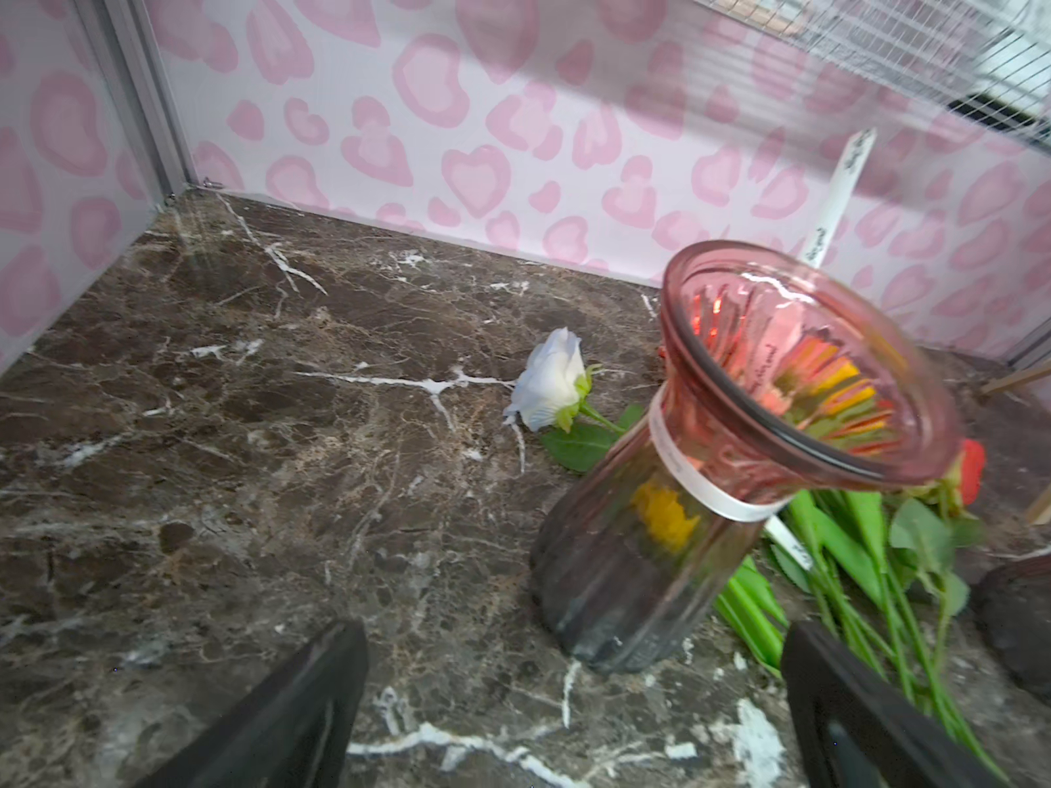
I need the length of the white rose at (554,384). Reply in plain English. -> The actual length of the white rose at (554,384) is close to 7.4 centimeters.
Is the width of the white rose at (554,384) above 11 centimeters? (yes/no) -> no
